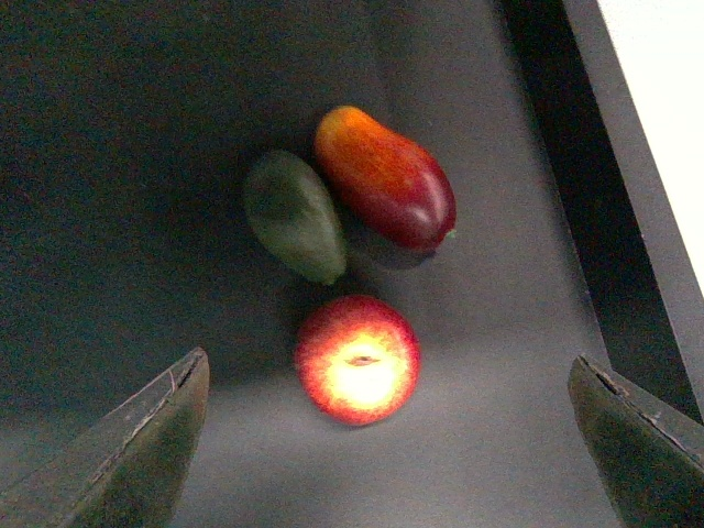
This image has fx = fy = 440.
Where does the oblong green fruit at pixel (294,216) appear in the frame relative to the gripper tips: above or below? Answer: Above
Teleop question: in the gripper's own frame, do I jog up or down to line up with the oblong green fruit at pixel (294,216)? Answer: Down
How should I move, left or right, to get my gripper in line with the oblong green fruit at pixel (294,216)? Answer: Left
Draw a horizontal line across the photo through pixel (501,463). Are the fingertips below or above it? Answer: Above
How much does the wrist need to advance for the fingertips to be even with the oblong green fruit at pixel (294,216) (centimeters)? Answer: 19.7 cm
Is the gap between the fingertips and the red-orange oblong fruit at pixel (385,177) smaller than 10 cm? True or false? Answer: False
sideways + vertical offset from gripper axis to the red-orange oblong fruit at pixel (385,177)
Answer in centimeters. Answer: 1.4 cm right; 2.6 cm down
